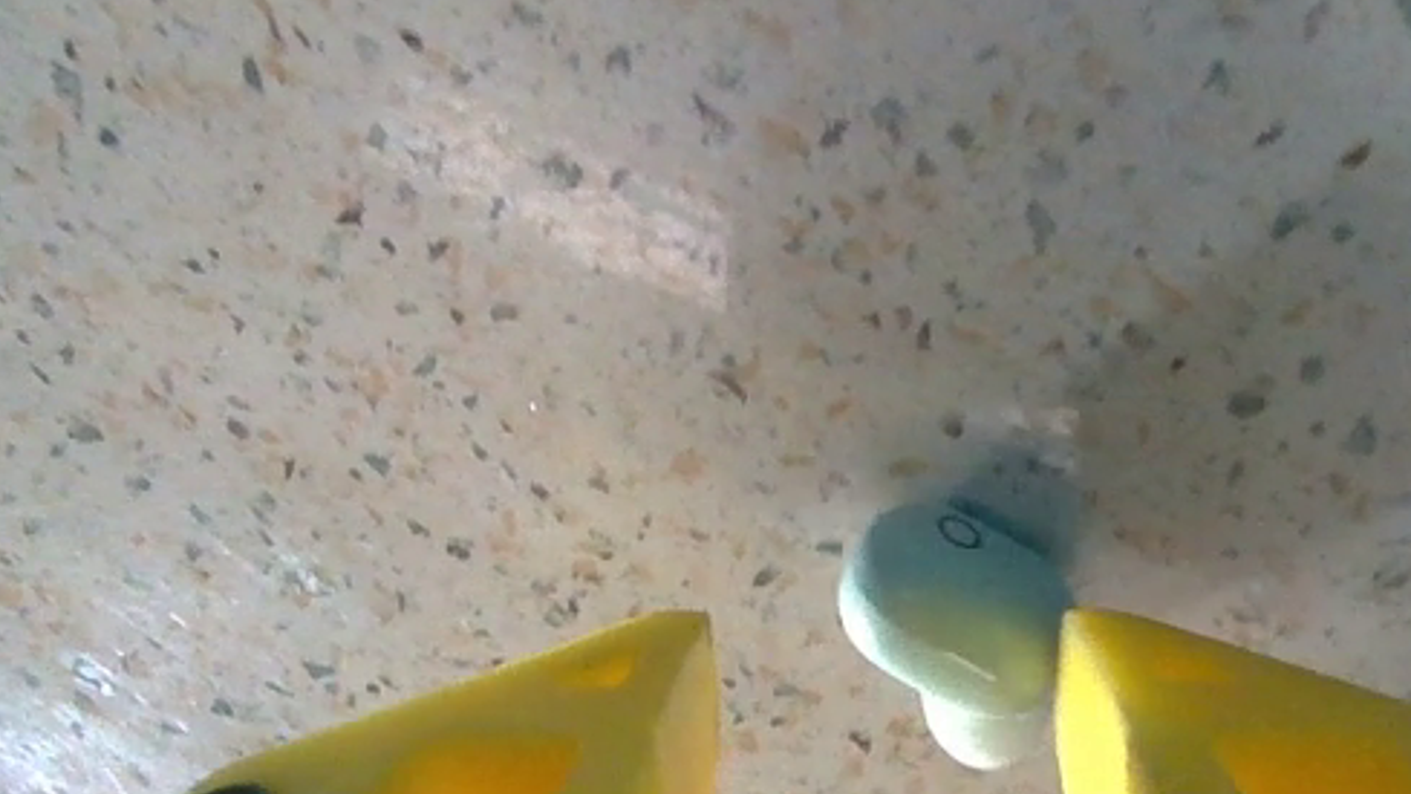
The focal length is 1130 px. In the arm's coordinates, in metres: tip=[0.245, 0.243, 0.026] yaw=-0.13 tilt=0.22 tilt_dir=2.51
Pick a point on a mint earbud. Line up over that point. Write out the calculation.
Mint earbud: pixel (953, 616)
Going straight down, the gripper lands at: (890, 653)
Error right in the image ~ 0.005 m
Error up in the image ~ 0.004 m
Image right, in the arm's axes = (cos(yaw), sin(yaw)) = (cos(-0.13), sin(-0.13)) = (0.992, -0.130)
Image up, in the arm's axes = (-sin(yaw), cos(yaw)) = (0.130, 0.992)
Move = error right * image right + error up * image up = 0.005 * (0.992, -0.130) + 0.004 * (0.130, 0.992) = (0.005, 0.003) m
New position = tip + move = (0.245, 0.243) + (0.005, 0.003) = (0.250, 0.246) m
Distance to move = sqrt(0.005**2 + 0.003**2) = 0.006 m
Lined up to begin with (within 0.02 m)? 0.006 < 0.02, so yes
